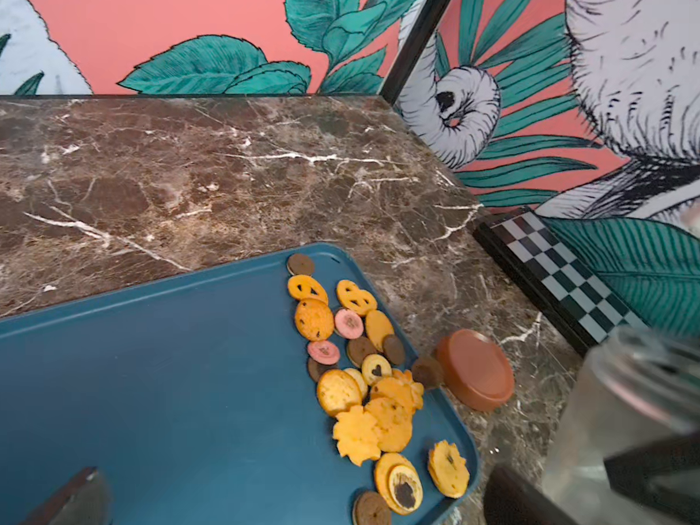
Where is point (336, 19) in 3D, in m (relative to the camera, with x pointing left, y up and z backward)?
(0.028, 0.387, -0.667)

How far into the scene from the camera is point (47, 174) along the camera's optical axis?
35.7cm

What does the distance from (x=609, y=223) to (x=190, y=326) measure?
2.061ft

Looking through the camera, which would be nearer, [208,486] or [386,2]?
[208,486]

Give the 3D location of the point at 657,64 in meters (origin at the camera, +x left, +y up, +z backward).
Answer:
(-0.396, 0.243, -0.579)

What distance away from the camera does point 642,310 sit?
64.6 cm

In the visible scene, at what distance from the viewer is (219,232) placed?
0.414 m

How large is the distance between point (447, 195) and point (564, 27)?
0.917ft

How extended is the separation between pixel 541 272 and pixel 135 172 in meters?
0.554

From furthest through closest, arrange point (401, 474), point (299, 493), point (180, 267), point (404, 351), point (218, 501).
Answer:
1. point (404, 351)
2. point (180, 267)
3. point (401, 474)
4. point (299, 493)
5. point (218, 501)

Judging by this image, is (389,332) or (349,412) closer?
(349,412)

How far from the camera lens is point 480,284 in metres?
0.569

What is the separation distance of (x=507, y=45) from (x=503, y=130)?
0.128 meters

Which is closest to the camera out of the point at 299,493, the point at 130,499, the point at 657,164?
the point at 130,499

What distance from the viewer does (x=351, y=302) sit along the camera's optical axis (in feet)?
1.394

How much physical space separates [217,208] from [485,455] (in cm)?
37.2

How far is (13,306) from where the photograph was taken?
274mm

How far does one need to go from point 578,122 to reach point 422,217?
0.279m

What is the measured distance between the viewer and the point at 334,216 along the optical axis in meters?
0.518

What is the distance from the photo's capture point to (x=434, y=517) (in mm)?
329

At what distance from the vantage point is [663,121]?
58.8 cm

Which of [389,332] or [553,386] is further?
[553,386]

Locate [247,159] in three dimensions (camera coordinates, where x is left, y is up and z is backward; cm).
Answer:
(14.2, 13.0, -51.1)
